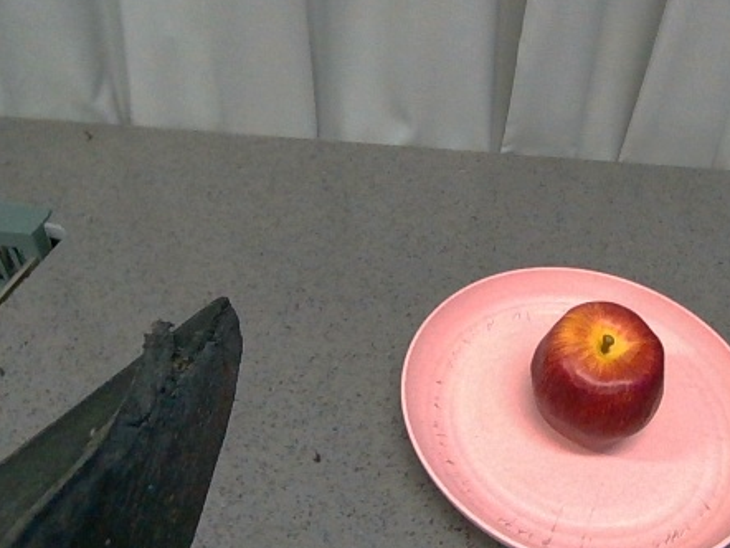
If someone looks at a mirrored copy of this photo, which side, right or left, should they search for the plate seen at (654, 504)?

Left

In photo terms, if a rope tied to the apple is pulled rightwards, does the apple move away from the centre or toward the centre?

Away from the centre

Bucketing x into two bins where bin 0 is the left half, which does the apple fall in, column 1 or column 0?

Column 1

